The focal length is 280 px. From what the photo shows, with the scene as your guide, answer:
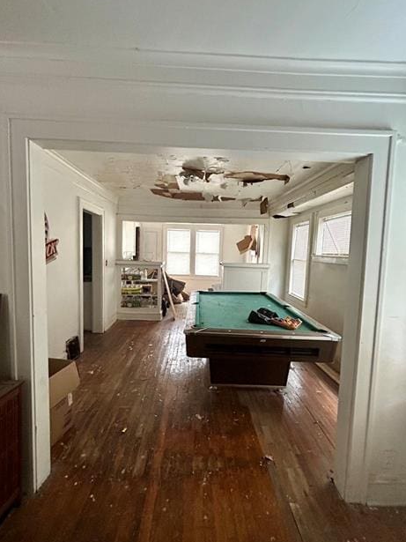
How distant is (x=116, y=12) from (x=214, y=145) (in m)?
0.69

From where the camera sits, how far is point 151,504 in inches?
61.6

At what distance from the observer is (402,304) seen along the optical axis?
5.26 feet

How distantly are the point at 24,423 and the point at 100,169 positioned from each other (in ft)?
9.97

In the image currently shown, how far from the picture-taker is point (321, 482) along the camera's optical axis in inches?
70.1

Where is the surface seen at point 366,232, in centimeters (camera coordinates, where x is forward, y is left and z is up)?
(156, -89, 21)

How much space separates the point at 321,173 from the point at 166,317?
4.00 metres

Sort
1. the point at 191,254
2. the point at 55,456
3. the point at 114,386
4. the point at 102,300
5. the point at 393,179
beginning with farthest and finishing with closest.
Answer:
the point at 191,254 > the point at 102,300 > the point at 114,386 > the point at 55,456 > the point at 393,179

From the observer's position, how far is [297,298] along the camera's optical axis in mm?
5028

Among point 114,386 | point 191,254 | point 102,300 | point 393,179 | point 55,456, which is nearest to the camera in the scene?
point 393,179

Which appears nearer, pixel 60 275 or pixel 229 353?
pixel 229 353

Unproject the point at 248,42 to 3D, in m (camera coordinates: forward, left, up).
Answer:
(1.37, -0.22, 1.10)

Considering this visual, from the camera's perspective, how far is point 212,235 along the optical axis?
851 cm

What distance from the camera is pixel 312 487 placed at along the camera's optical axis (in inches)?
68.3

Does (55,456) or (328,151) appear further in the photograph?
(55,456)

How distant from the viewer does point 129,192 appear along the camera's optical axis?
17.3ft

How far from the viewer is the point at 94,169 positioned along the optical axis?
3.65m

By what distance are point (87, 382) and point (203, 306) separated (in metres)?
1.56

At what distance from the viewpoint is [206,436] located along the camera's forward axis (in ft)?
7.14

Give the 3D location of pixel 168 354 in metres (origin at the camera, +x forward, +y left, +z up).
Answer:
(3.87, 0.48, -1.16)

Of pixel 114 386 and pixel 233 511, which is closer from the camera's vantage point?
pixel 233 511

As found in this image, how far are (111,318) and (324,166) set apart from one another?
4.26 metres

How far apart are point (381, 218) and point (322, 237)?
2.80 metres
